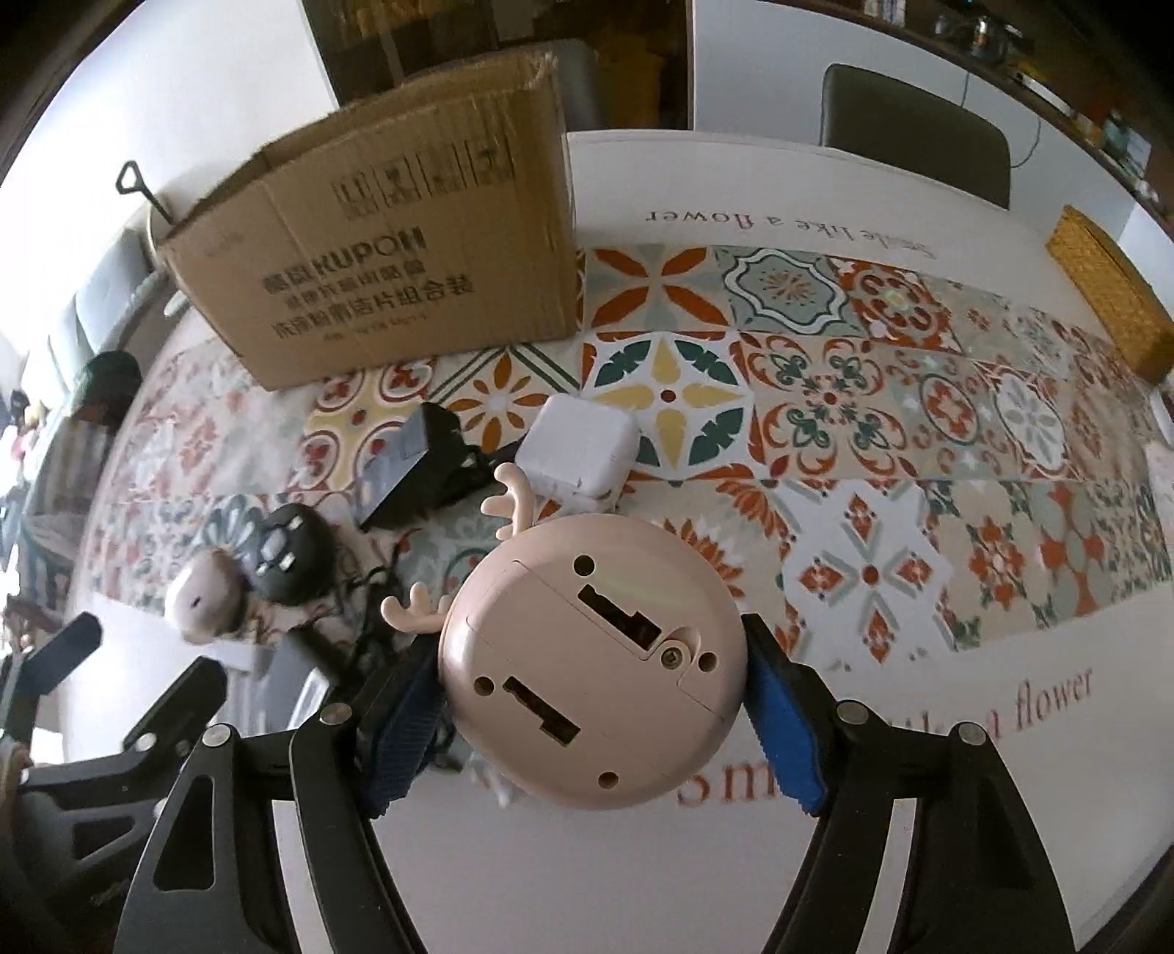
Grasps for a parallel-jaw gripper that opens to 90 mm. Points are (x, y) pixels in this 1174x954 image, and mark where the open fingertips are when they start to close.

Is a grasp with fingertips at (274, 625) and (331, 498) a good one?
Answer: Yes

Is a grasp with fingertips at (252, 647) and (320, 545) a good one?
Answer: No

